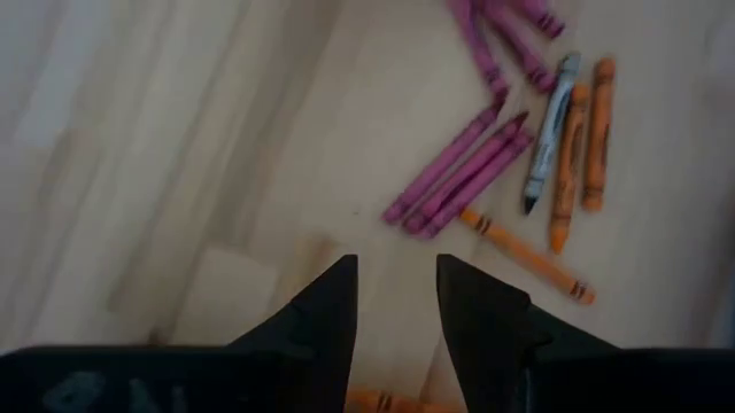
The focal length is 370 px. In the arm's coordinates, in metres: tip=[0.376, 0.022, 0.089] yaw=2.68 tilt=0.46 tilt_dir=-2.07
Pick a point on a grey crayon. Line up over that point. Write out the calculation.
Grey crayon: pixel (549, 133)
Where the gripper would land: (387, 265)
Error right in the picture ≈ 0.087 m
Error up in the picture ≈ 0.070 m
Picture right, in the arm's axes = (cos(yaw), sin(yaw)) = (cos(2.68), sin(2.68)) = (-0.895, 0.445)
Picture up, in the arm's axes = (-sin(yaw), cos(yaw)) = (-0.445, -0.895)
Move = error right * picture right + error up * picture up = 0.087 * (-0.895, 0.445) + 0.070 * (-0.445, -0.895) = (-0.109, -0.024) m
New position = tip + move = (0.376, 0.022) + (-0.109, -0.024) = (0.267, -0.002) m
Distance to move = sqrt((-0.109)^2 + (-0.024)^2) = 0.112 m
Already lined up (within 0.02 m)? 0.112 >= 0.02, so no
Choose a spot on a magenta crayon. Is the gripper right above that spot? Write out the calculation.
Magenta crayon: pixel (496, 142)
Where the gripper would land: (387, 265)
Error right in the picture ≈ 0.057 m
Error up in the picture ≈ 0.064 m
Picture right, in the arm's axes = (cos(yaw), sin(yaw)) = (cos(2.68), sin(2.68)) = (-0.895, 0.445)
Picture up, in the arm's axes = (-sin(yaw), cos(yaw)) = (-0.445, -0.895)
Move = error right * picture right + error up * picture up = 0.057 * (-0.895, 0.445) + 0.064 * (-0.445, -0.895) = (-0.079, -0.032) m
New position = tip + move = (0.376, 0.022) + (-0.079, -0.032) = (0.297, -0.010) m
Distance to move = sqrt((-0.079)^2 + (-0.032)^2) = 0.085 m
Lined up (within 0.02 m)? 0.085 >= 0.02, so no
